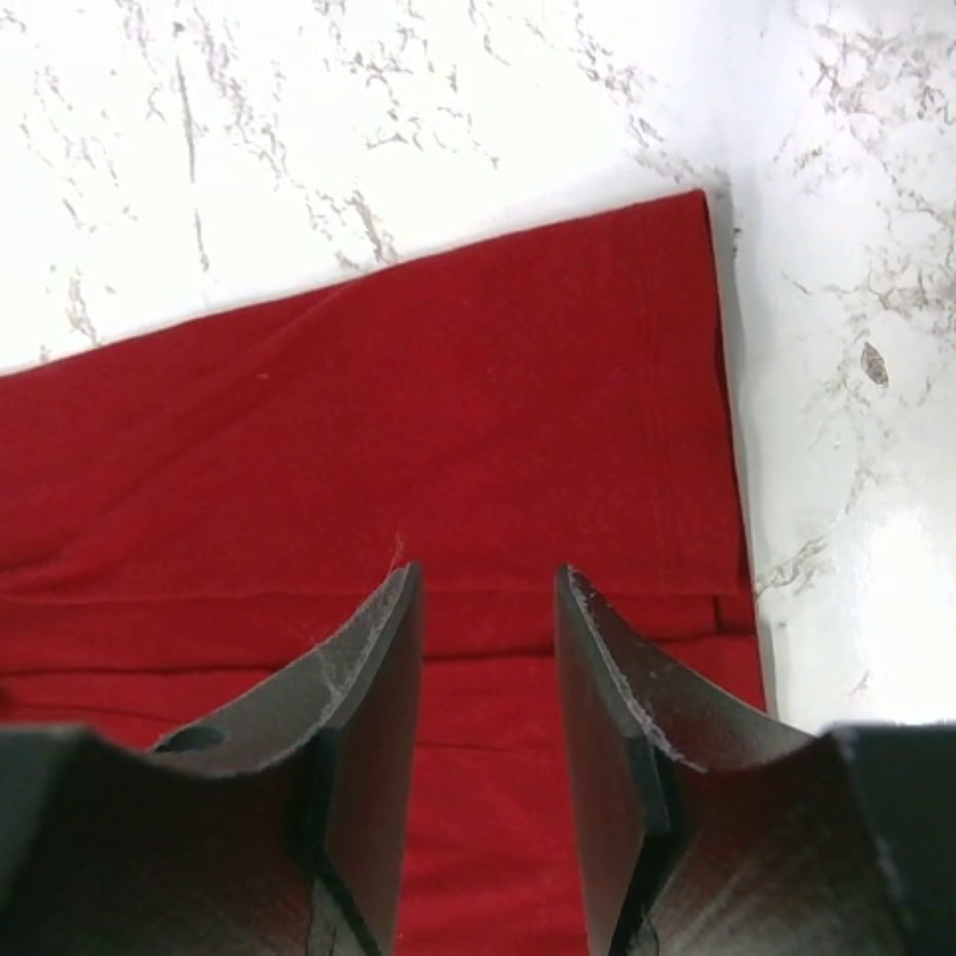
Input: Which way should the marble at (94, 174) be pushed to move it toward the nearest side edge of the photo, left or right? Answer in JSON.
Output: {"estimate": "left"}
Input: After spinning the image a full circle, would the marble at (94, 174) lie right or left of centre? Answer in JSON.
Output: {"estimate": "left"}
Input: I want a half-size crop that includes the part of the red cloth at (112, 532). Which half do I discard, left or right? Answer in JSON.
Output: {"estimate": "right"}
